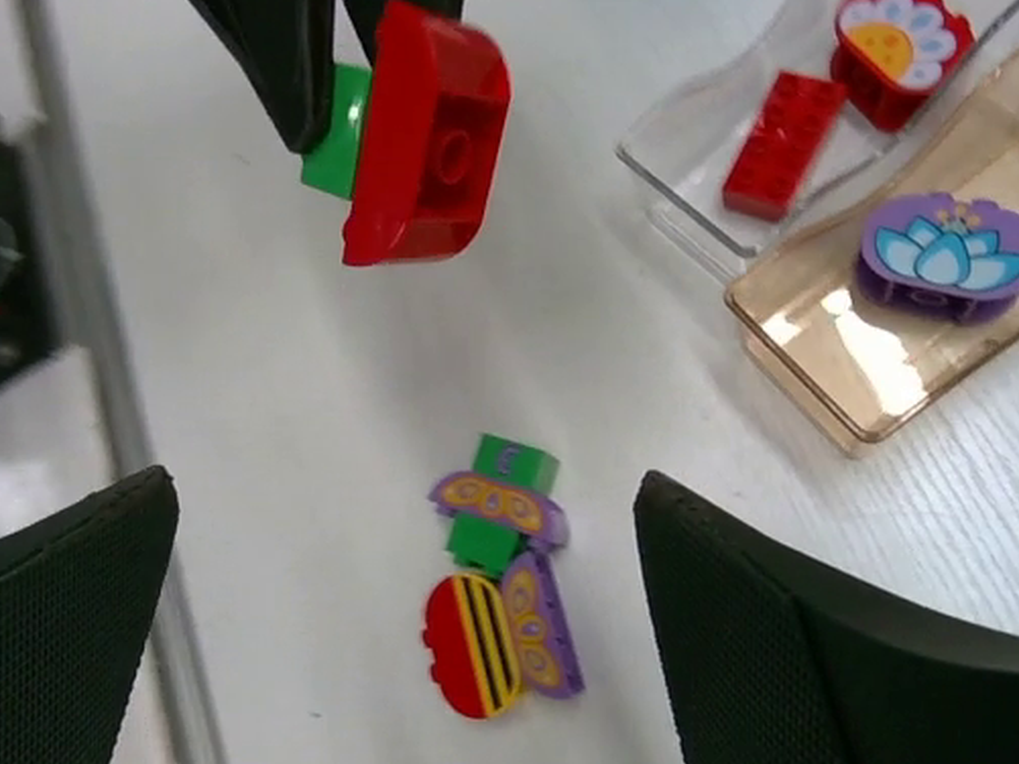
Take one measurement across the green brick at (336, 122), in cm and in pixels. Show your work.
Physical size ≈ 3.0 cm
Edge pixels: (325, 191), (346, 66)
Size in pixels = √((346 - 325)² + (191 - 66)²) = 127 px
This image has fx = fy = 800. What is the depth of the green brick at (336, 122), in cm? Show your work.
Depth = focal length × physical size / size in pixels = 800 × 3.0 / 127 = 18.9 cm
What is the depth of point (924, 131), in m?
0.323
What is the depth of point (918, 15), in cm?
33.8
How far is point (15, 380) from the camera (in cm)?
53.8
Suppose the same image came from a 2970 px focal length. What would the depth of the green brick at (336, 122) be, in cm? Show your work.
Depth = focal length × physical size / size in pixels = 2970 × 3.0 / 127 = 70.2 cm
